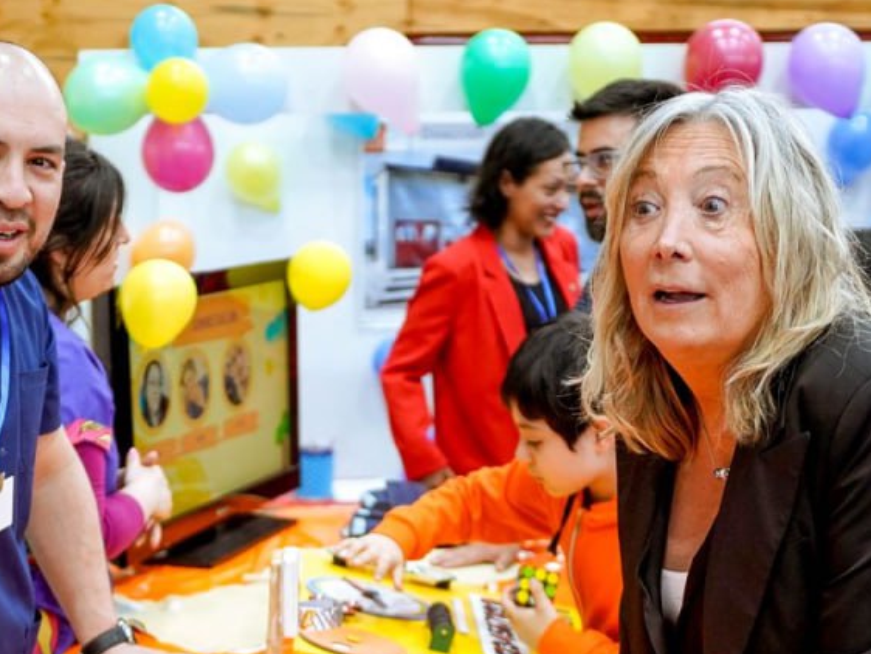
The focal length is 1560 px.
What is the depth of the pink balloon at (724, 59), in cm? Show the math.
Endpoints: (685, 55), (764, 55)
Actual span: about 26.4 cm
Apparent span = 764 - 685 = 79 px
Distance from the camera = focal length * actual span / apparent span = 1560 * 26.4 / 79 = 521.3 cm
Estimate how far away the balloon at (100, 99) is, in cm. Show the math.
Endpoints: (63, 93), (145, 93)
Actual span: about 25.5 cm
Apparent span = 145 - 63 = 82 px
Distance from the camera = focal length * actual span / apparent span = 1560 * 25.5 / 82 = 485.1 cm
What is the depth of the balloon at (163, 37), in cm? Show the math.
Endpoints: (128, 37), (198, 37)
Actual span: about 22.9 cm
Apparent span = 198 - 128 = 70 px
Distance from the camera = focal length * actual span / apparent span = 1560 * 22.9 / 70 = 510.3 cm
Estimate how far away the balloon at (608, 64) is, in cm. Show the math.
Endpoints: (589, 24), (589, 97)
Actual span: about 24.0 cm
Apparent span = 97 - 24 = 73 px
Distance from the camera = focal length * actual span / apparent span = 1560 * 24.0 / 73 = 512.9 cm
